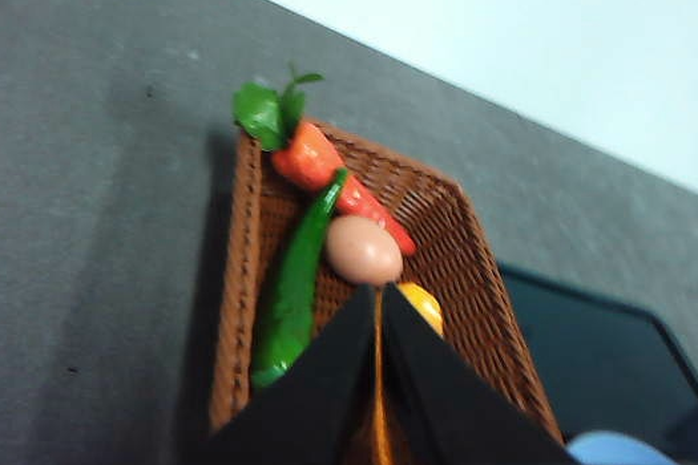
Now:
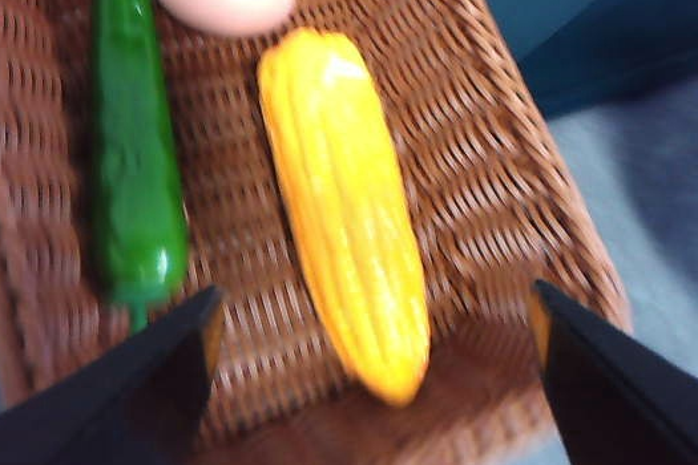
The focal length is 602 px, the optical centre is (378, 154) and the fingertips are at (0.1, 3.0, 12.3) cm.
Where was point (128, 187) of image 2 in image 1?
[291, 320]
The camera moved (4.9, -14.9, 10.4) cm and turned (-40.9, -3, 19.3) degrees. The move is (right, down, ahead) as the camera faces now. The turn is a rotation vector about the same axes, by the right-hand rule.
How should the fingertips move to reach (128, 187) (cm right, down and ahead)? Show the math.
In image 1: (291, 320)
Lens distortion: small
Without the rotation = (291, 320) rotated by (40.9, 3, -19.3) degrees = (305, -107)
Shift in y = -107 − 187 = -294 px
Pixels from centre = -107 − 154 = -261 px
Depth = (focal length × move down − pixels from centre × move ahead) / shift = (602 × (-14.9) − (-261) × 10.4) / (-294) = (-8969.8 − (-2714.4)) / (-294) = -6255.4 / (-294) = 21.3 cm
Right of the camera = (x − centre x) × depth / focal length = (128 − 378) × 21.3 / 602 = -8.8 cm
Down from the camera = (y − centre y) × depth / focal length = (187 − 154) × 21.3 / 602 = 1.2 cm
From the fingertips = (right, down, depth) − fingertips = (-8.8, 1.2, 21.3) − (0.1, 3.0, 12.3) = (-8.9, -1.8, 9.0) cm
Between the fingers? no
